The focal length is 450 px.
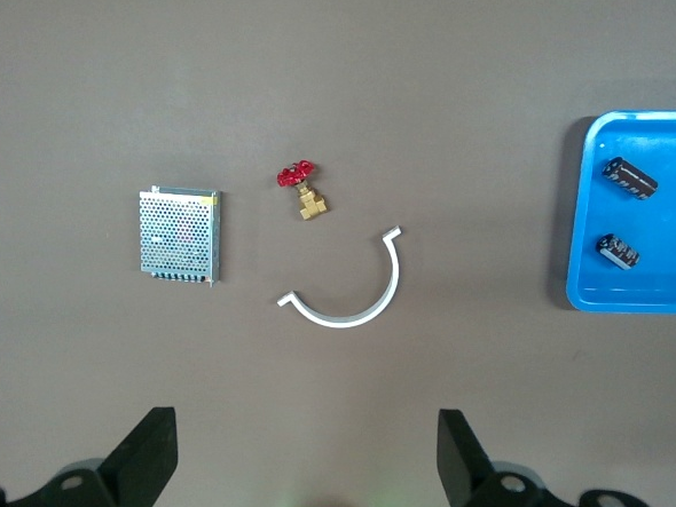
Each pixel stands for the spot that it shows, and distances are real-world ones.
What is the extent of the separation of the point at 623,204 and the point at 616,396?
0.291 metres

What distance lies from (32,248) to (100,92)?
0.825 ft

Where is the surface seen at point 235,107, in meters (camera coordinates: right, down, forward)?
(-0.138, -0.197, 0.599)

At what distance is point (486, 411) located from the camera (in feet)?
2.209

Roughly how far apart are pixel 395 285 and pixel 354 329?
0.312 ft

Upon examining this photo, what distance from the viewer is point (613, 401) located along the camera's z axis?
2.181ft

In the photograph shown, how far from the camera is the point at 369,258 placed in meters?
0.634

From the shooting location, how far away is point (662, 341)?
645 millimetres

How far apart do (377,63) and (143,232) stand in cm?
38.5

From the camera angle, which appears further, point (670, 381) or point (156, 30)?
point (670, 381)

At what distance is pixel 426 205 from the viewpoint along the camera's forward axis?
617 millimetres

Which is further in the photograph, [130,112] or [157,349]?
[157,349]

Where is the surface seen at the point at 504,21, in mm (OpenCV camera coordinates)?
(212, -295, 570)

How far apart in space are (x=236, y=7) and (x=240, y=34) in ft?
0.108

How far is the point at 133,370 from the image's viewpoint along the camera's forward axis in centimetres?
67.8

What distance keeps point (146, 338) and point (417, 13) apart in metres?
0.594

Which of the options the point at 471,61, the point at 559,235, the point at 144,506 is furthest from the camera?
the point at 559,235

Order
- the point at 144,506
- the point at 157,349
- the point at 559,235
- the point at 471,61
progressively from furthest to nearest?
the point at 157,349 > the point at 559,235 > the point at 471,61 > the point at 144,506

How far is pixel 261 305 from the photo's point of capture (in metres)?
0.652

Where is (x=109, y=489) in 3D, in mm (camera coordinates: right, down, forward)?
(-58, 60, 110)

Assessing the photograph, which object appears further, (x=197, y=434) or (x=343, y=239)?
(x=197, y=434)

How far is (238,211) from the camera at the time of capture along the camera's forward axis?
626mm

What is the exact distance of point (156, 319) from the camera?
2.169 ft
